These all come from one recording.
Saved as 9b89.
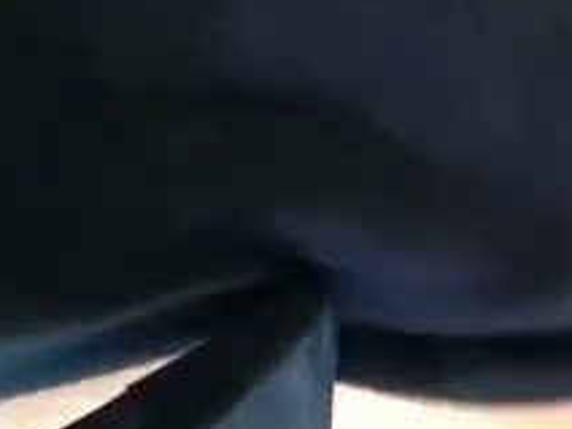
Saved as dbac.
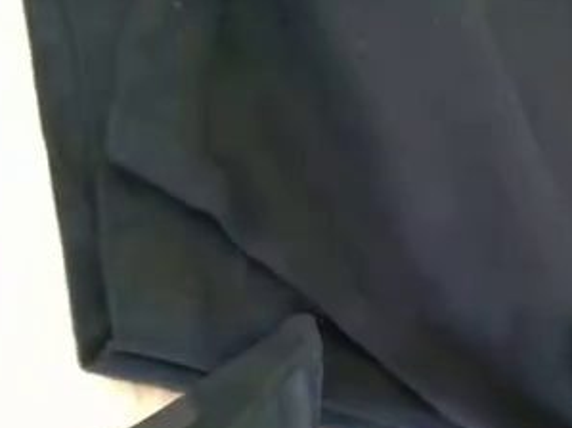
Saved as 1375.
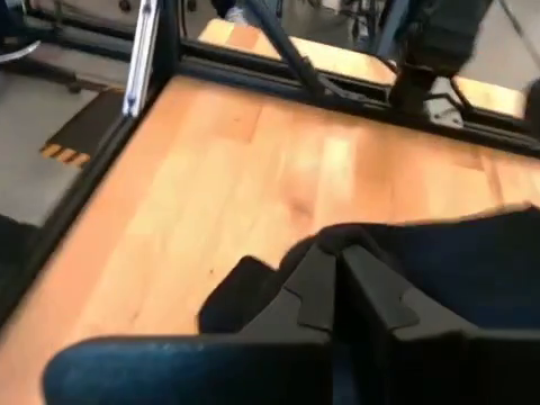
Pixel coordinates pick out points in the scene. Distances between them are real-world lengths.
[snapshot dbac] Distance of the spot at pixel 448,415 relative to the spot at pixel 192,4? Around 95 millimetres.
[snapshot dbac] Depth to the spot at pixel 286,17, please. It's about 124 millimetres away.
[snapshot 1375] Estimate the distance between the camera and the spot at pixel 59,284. Maybe 337 millimetres.
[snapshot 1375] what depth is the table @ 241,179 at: Somewhere near 434 millimetres.
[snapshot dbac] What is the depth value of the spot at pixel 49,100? It's about 125 millimetres away.
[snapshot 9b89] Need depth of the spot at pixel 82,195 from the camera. Roughly 117 millimetres from the viewpoint.
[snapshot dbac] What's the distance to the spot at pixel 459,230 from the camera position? Somewhere near 115 millimetres.
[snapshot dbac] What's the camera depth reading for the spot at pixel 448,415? 113 millimetres from the camera.
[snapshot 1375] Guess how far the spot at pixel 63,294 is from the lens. Close to 332 millimetres.
